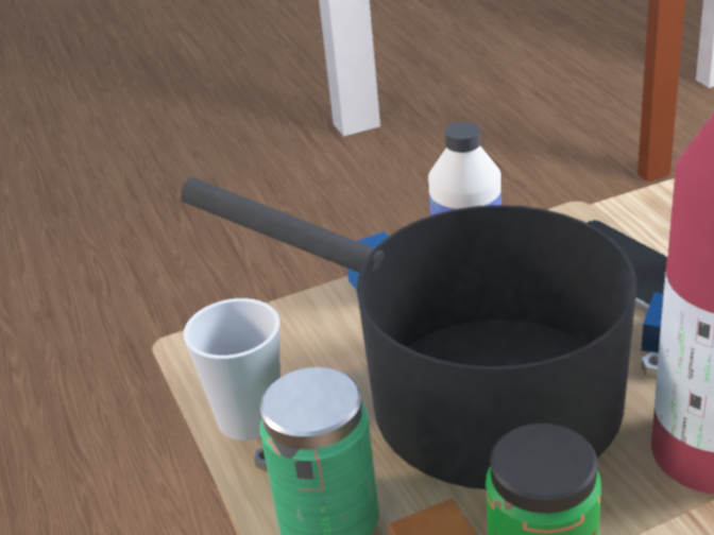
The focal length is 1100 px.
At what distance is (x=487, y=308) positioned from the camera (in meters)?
0.919

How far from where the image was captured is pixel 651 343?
87.3 cm

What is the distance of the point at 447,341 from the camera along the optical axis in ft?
2.978

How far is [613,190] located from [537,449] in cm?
163.2

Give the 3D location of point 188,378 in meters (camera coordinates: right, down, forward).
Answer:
(-0.138, 0.091, 0.906)

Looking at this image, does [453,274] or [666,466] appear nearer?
[666,466]

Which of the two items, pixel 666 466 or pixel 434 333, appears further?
pixel 434 333

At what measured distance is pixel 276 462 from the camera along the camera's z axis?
2.282ft

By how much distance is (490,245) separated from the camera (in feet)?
2.902

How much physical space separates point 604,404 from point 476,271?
0.597 feet

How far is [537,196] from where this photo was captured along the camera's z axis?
2.216 m

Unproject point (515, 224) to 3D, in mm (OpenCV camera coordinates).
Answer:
(126, -34, 869)

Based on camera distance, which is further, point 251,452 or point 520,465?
point 251,452

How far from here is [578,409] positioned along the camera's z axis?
74.2 cm

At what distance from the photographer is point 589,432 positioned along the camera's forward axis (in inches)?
30.09

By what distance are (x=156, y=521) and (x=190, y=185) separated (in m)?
0.850

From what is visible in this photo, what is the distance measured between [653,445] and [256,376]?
0.290 meters

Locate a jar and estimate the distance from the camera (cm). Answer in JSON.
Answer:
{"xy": [319, 454], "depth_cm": 68.2}

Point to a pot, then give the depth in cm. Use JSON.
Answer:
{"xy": [479, 316], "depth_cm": 92.4}
